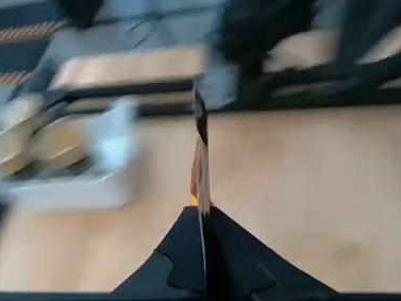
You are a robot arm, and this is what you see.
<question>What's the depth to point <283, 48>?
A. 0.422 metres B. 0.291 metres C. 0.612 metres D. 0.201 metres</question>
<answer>C.</answer>
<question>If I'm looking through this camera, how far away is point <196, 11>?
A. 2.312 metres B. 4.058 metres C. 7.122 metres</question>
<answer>A.</answer>
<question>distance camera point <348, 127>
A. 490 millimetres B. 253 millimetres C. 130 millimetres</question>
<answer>A.</answer>
